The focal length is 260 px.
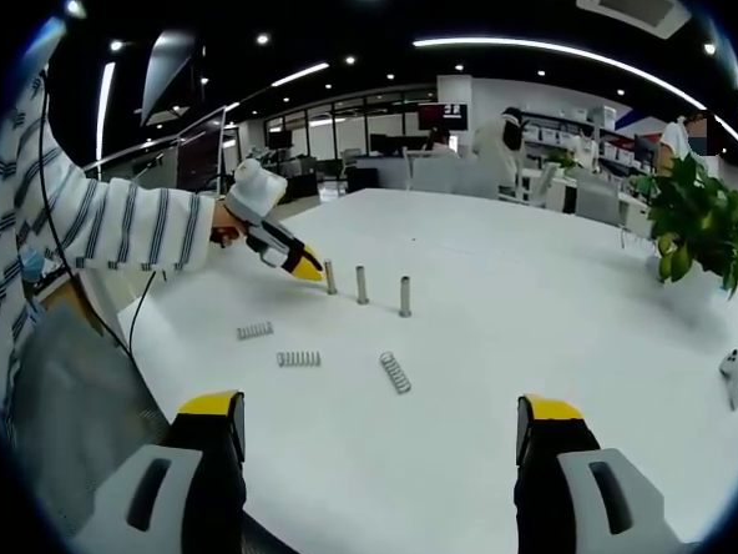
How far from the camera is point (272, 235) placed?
0.38 metres

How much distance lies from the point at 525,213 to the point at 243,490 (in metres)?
1.03

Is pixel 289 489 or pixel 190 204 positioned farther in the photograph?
pixel 190 204

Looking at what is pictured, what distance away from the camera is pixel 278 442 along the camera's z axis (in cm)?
20.1

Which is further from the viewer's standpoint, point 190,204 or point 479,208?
point 479,208

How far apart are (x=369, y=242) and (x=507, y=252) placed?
32.2 cm

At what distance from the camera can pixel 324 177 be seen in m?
5.41

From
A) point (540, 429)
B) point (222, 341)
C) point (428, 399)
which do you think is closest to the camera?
point (540, 429)

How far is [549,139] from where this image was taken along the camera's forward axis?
3.83m

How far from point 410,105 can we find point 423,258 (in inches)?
240.50

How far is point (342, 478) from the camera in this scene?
171 mm

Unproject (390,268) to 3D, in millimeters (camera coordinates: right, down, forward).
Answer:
(41, -15, 494)

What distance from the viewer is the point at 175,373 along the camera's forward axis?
10.61 inches

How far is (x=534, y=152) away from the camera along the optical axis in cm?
411.4

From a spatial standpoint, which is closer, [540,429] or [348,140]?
[540,429]

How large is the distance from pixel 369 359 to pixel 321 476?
0.483ft

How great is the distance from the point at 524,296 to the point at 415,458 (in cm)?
31.9

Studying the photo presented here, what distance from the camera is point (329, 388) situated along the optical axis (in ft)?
0.85

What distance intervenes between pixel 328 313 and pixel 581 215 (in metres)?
2.21

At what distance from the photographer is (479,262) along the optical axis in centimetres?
49.6

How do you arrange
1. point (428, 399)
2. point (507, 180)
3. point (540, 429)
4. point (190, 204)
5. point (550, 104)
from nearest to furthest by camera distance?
point (540, 429) < point (428, 399) < point (190, 204) < point (507, 180) < point (550, 104)

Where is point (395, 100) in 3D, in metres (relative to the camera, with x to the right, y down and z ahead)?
(0.594, -4.121, 5.156)

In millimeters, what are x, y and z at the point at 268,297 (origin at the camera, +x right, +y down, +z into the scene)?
(-173, 35, 431)
